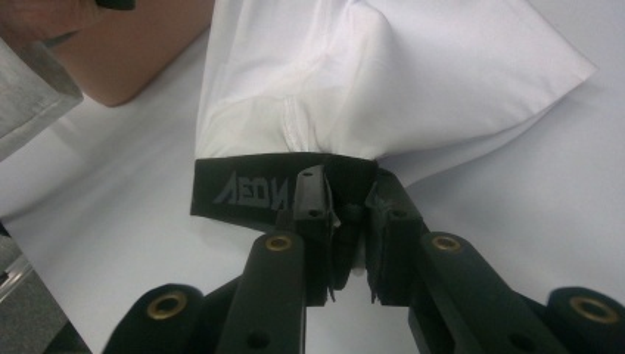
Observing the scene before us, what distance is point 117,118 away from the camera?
1.006ft

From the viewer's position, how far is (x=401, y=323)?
16.1cm

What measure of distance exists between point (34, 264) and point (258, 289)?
0.280 m

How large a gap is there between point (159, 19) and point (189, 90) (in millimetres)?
71

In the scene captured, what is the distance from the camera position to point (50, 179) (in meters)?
0.288

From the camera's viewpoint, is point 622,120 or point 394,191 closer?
point 394,191

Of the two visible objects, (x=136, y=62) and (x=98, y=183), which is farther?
(x=136, y=62)

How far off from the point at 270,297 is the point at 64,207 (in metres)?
0.290

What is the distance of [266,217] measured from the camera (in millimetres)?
133

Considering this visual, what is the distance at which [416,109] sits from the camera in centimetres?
13.9

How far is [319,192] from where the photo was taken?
0.090m

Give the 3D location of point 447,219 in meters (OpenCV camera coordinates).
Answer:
(0.075, 0.023, 0.177)

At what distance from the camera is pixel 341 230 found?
3.67 inches

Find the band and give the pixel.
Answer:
[243,188]

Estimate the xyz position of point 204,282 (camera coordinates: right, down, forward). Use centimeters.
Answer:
(-6.8, 6.6, 20.1)

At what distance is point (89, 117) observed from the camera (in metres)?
0.321

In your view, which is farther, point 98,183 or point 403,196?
point 98,183
